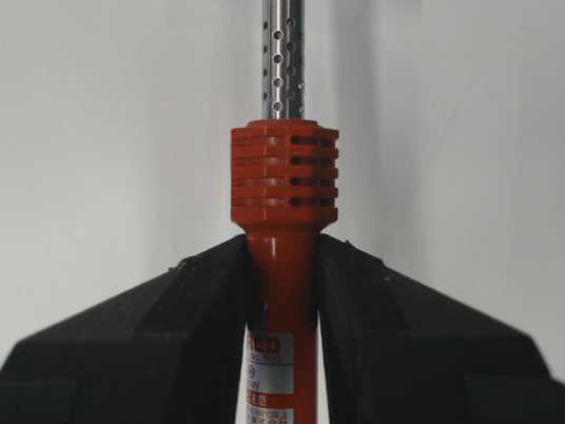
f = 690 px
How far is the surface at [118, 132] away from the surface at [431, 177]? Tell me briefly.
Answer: About 0.096 m.
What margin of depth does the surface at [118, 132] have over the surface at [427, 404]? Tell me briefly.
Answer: Around 0.124 m deeper.
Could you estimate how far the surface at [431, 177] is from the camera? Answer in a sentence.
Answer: It's roughly 0.216 m from the lens.
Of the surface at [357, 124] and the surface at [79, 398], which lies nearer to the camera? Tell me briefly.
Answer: the surface at [79, 398]
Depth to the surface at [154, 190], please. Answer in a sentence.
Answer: Its depth is about 0.201 m.
